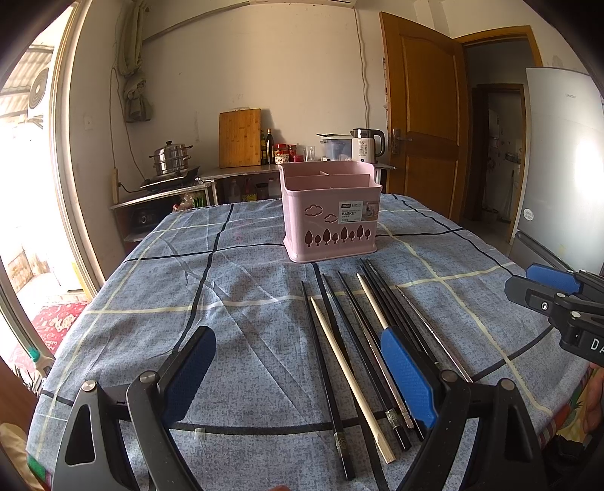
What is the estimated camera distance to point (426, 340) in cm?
20.7

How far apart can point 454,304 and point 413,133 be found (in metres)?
1.529

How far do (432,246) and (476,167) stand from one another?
3.075m

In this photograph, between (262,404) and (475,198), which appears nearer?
(262,404)

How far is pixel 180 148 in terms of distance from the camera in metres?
1.234

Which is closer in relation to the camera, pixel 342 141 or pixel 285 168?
pixel 285 168

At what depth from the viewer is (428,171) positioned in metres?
1.432

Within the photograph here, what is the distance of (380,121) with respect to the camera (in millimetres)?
1544

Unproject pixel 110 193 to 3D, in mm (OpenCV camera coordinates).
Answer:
(-1226, -456, 1078)

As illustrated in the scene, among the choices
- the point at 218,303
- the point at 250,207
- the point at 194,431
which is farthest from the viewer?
the point at 250,207

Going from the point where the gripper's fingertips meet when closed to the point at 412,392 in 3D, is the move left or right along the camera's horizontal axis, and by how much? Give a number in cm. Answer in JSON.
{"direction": "right", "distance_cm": 4.3}

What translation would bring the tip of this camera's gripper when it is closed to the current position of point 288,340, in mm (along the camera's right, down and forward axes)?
(-10, 40, 91)

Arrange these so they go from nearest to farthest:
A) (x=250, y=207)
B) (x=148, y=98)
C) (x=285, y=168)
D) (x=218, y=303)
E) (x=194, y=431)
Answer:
1. (x=194, y=431)
2. (x=218, y=303)
3. (x=285, y=168)
4. (x=250, y=207)
5. (x=148, y=98)

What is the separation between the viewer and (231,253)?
14.95 inches

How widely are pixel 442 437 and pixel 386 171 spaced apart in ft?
5.459

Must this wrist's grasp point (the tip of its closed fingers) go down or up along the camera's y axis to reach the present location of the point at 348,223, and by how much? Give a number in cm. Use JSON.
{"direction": "up", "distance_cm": 9.8}

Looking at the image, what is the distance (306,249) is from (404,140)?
1445 mm

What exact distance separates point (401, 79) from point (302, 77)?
2.353ft

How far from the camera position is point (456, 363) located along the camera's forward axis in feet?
0.562

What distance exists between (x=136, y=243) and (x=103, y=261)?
0.317 metres

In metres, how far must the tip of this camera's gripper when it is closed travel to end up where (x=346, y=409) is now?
0.091

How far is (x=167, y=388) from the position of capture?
6.1 centimetres

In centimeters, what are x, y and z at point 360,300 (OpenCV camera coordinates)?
(7.3, 4.3, 26.9)

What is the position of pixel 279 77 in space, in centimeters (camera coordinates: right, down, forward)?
(-14.4, -137.9, 130.6)

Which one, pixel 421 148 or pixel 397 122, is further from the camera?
pixel 421 148

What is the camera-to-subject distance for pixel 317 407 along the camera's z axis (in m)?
0.157

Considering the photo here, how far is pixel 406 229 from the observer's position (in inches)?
17.54
